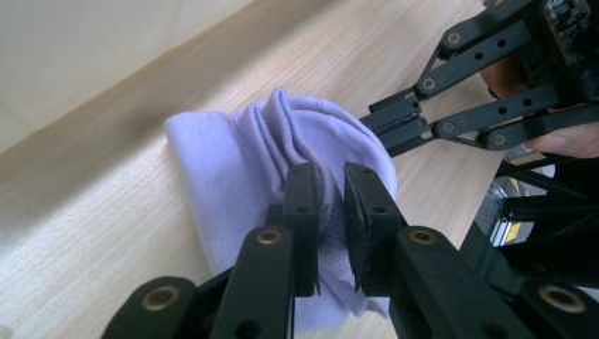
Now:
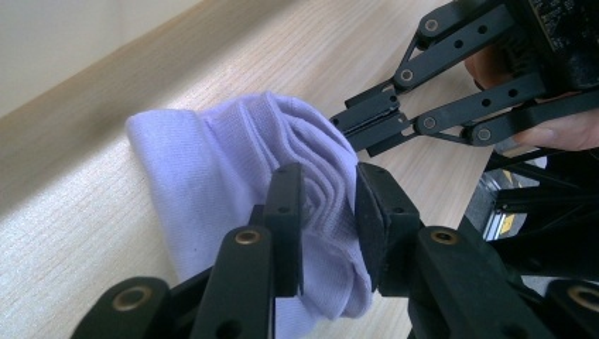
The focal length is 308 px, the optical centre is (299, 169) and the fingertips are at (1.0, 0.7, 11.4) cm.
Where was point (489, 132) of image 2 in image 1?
[504, 137]
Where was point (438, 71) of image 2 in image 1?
[458, 80]
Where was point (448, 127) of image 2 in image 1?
[466, 132]
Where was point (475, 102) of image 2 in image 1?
[492, 109]
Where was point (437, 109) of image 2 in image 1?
[455, 115]
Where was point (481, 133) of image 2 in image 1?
[496, 138]
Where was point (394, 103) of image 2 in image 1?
[417, 109]
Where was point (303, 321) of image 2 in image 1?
[326, 317]
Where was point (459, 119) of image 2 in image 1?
[477, 125]
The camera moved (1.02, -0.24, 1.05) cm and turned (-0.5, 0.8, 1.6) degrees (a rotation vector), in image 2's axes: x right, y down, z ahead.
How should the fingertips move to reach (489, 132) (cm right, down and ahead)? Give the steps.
In image 1: (504, 137)
Lens distortion: small
Corrected for the turn = (504, 137) rotated by (0.5, -0.8, -1.6) degrees = (497, 129)
Disparity in x = 497 - 489 = 8 px, too small to triangulate
Depth by eye ≈ 12.3 cm
Right of the camera = (x - centre x) * depth / focal length = (489 - 299) * 12.3 / 308 = 7.6 cm
Down from the camera = (y - centre y) * depth / focal length = (132 - 169) * 12.3 / 308 = -1.5 cm
From the fingertips = (right, down, depth) - fingertips = (7.6, -1.5, 12.3) - (1.0, 0.7, 11.4) = (6.6, -2.2, 0.9) cm
Between the fingers? no
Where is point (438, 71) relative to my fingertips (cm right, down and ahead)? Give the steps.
In image 1: (458, 80)
Lens distortion: small
Corrected for the turn = (458, 80) rotated by (0.5, -0.8, -1.6) degrees = (450, 73)
Disparity in x = 450 - 438 = 12 px
Pixels from centre = 450 - 299 = 151 px
Depth = (focal length * move right - pixels from centre * move ahead) / disparity = (308 * 1.02 - 151 * 1.05) / 12 = (314.16 - 158.55) / 12 = 155.61 / 12 = 13.0 cm
Right of the camera = (x - centre x) * depth / focal length = (438 - 299) * 13.0 / 308 = 5.9 cm
Down from the camera = (y - centre y) * depth / focal length = (71 - 169) * 13.0 / 308 = -4.1 cm
From the fingertips = (right, down, depth) - fingertips = (5.9, -4.1, 13.0) - (1.0, 0.7, 11.4) = (4.9, -4.8, 1.6) cm
Between the fingers? no
